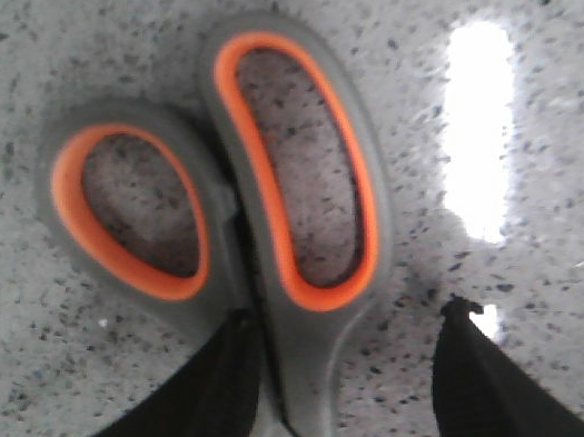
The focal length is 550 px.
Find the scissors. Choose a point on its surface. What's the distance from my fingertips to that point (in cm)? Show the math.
Where the fingertips would meet: pixel (348, 350), depth ≈ 11.6 cm
Scissors: pixel (306, 319), depth ≈ 12.5 cm
Ahead = object depth - fingertip depth = 12.5 - 11.6 = 0.9 cm
Right of the fingertips ≈ -1.0 cm
Down from the fingertips ≈ -0.5 cm
Straight-line distance = √(ahead² + right² + down²) = √(0.9² + (-1.0)² + (-0.5)²) = 1.4 cm
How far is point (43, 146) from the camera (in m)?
0.123
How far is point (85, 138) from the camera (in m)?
0.121
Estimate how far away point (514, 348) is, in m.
0.134
